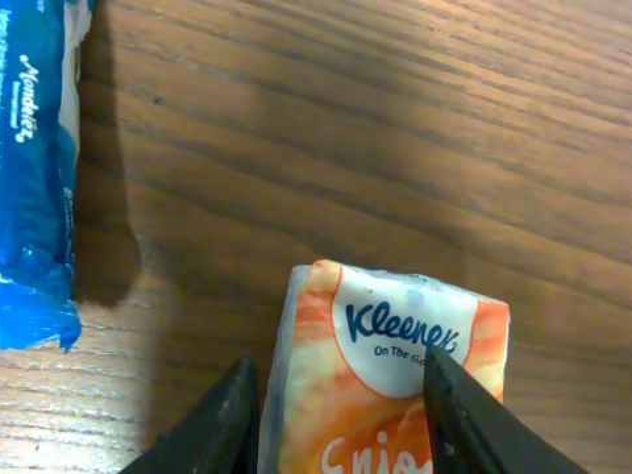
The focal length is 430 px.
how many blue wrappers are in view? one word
One

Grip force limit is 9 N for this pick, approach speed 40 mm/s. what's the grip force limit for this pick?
The grip force limit is 9 N.

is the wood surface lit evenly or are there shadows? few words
Soft shadows on the wood

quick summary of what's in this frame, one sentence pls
An orange and white Kleenex pack sits on a wood-grain surface near two dark gripper fingers, with part of a blue Mondelez wrapper at the left edge.

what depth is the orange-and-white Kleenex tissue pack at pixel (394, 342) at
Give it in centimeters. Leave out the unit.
9.3

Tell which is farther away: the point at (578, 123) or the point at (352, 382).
point at (578, 123)

